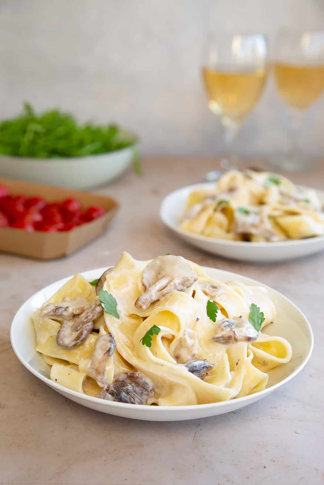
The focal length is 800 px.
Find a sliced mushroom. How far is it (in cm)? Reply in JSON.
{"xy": [165, 279], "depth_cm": 60.6}
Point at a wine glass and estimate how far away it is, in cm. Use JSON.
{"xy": [233, 81], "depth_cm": 103.6}
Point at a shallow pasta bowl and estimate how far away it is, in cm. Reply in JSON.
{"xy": [277, 377], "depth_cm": 59.5}
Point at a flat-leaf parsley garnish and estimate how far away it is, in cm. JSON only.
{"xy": [108, 303], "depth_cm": 59.6}
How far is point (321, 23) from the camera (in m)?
1.220
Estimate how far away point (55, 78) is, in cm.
125.8
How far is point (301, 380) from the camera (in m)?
0.631
